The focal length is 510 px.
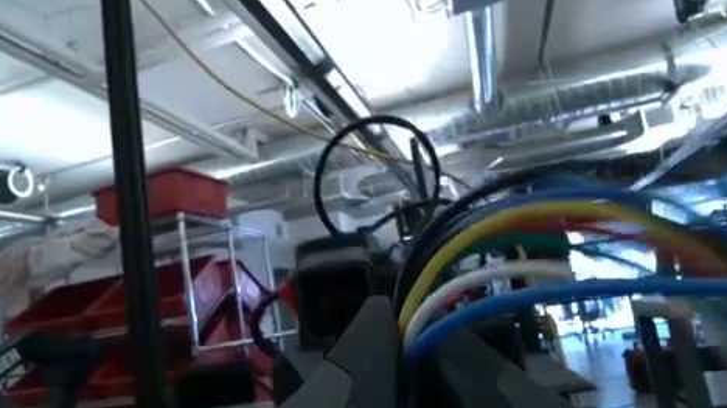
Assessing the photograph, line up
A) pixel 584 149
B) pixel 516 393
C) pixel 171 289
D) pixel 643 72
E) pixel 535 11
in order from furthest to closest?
pixel 584 149 → pixel 643 72 → pixel 535 11 → pixel 171 289 → pixel 516 393

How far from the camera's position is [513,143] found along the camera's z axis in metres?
4.982

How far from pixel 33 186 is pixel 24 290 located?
8.713 ft

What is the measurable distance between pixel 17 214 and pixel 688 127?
6.381m

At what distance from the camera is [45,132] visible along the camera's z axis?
4074 mm

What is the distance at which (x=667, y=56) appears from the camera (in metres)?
4.016

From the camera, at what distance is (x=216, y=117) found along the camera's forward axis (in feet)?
13.681

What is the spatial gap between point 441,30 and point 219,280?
2.140 meters

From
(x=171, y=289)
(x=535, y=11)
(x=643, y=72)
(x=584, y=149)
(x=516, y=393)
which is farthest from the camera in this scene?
(x=584, y=149)

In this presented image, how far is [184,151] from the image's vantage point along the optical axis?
439.6cm

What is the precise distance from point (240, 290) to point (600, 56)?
3.480 meters

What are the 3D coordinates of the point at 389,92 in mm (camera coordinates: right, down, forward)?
(197, -865, 3943)

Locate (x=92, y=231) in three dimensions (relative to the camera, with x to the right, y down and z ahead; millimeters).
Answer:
(-1342, 139, 2428)

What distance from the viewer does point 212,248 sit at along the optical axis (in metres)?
2.567

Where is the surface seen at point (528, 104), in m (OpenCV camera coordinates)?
(1.400, -0.838, 4.307)

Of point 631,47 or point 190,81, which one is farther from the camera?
point 631,47

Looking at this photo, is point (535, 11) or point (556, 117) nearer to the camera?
point (535, 11)

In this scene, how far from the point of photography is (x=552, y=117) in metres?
4.327

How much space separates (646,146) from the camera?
15.848 feet

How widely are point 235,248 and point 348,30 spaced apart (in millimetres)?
1501

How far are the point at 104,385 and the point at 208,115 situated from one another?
8.000 ft

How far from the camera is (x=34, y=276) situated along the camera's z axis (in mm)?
2538

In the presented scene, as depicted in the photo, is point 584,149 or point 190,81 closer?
point 190,81
